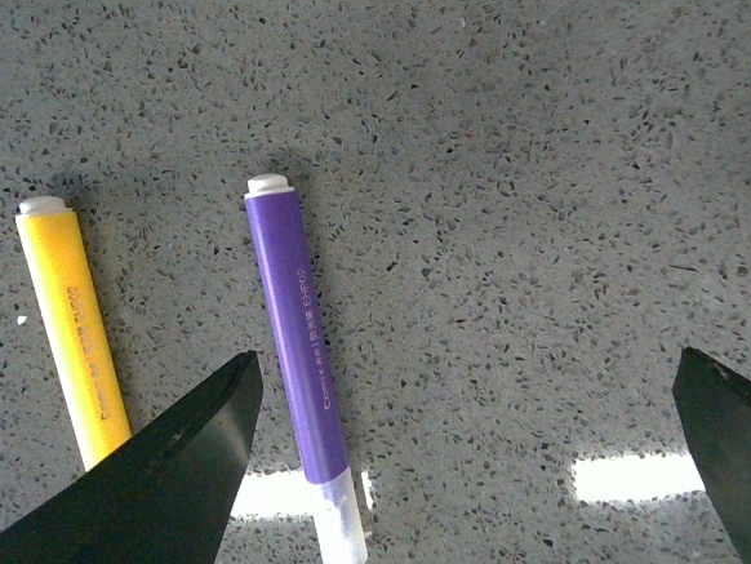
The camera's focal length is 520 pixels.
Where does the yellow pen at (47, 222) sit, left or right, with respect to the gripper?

Easy: left.

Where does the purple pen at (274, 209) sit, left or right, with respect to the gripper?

Easy: left.

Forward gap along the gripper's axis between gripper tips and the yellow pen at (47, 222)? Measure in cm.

Estimated 6.5cm.

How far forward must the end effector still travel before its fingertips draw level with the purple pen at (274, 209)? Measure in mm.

61mm from the fingertips.

